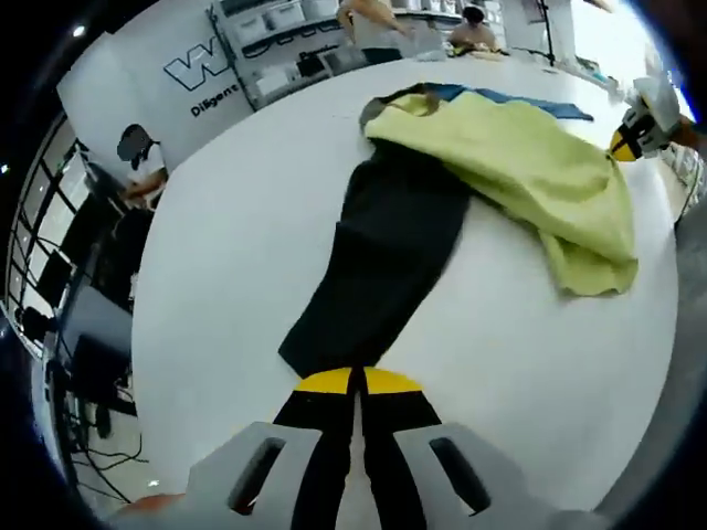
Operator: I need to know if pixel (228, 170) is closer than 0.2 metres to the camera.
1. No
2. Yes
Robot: 1
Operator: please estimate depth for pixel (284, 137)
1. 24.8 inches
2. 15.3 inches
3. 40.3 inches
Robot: 2
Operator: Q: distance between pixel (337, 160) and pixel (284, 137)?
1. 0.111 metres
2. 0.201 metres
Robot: 2
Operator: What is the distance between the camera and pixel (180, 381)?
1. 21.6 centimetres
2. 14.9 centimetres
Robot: 2
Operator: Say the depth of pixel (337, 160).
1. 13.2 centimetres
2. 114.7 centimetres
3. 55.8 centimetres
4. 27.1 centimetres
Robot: 4
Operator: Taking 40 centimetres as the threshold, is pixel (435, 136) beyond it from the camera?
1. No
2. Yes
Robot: 1
